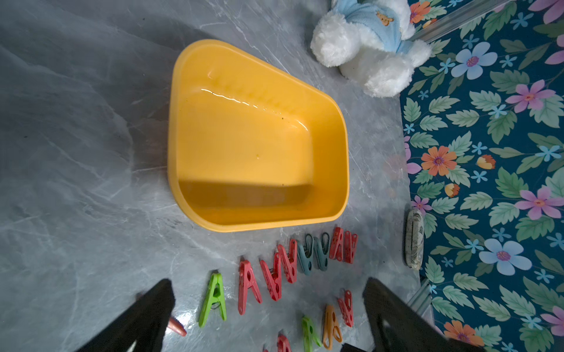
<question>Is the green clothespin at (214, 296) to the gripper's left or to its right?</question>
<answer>left</answer>
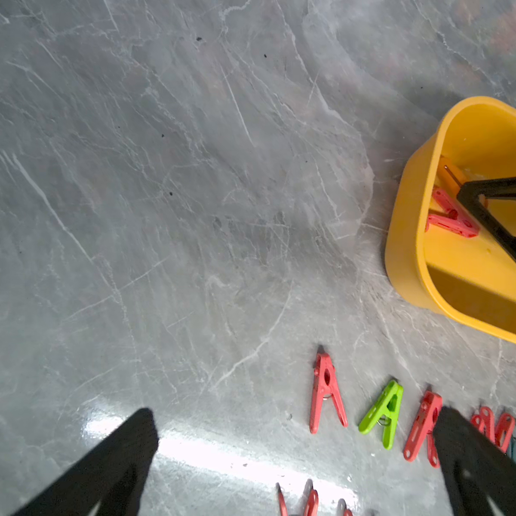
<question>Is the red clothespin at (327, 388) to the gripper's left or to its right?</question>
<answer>right</answer>
